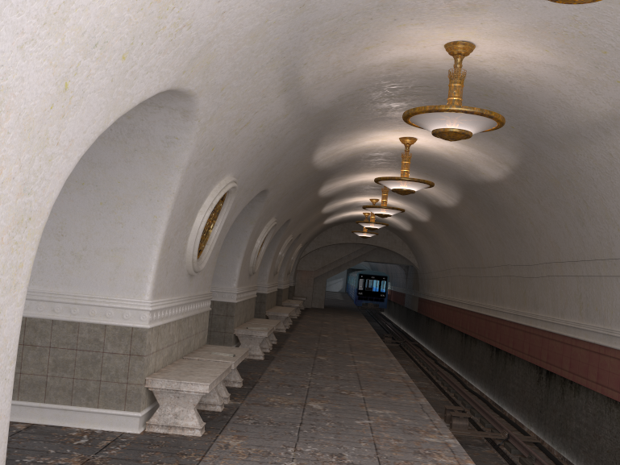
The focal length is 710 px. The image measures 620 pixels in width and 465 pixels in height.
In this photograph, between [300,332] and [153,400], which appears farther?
[300,332]

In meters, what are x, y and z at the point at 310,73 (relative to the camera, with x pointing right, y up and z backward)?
(0.01, 1.55, -7.07)

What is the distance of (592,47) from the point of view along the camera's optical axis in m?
6.35

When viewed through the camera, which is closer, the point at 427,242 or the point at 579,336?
the point at 579,336

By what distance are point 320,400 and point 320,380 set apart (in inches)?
67.7

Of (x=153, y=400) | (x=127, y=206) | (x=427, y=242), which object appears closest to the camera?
(x=127, y=206)

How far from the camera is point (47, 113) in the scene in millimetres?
3515

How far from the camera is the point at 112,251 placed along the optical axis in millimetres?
6652

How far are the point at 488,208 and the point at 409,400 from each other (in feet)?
19.5

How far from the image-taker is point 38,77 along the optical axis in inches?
129

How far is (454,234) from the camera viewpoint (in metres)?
19.7

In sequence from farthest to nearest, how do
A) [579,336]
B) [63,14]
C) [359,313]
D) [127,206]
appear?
[359,313], [579,336], [127,206], [63,14]

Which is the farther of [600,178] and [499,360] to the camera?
[499,360]

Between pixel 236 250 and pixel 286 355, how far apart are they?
2.40 m

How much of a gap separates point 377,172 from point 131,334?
10283 mm

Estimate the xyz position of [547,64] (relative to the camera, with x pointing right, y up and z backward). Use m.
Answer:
(2.36, 1.66, -7.13)

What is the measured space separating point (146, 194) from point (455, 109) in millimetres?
2934

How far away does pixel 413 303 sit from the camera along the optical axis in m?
33.7

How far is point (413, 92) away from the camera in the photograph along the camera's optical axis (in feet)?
29.6

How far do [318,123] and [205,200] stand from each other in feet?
7.74

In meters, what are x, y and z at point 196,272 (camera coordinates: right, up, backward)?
(-1.33, -0.47, -8.36)

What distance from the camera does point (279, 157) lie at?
9891 mm

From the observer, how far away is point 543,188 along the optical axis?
10.8 metres
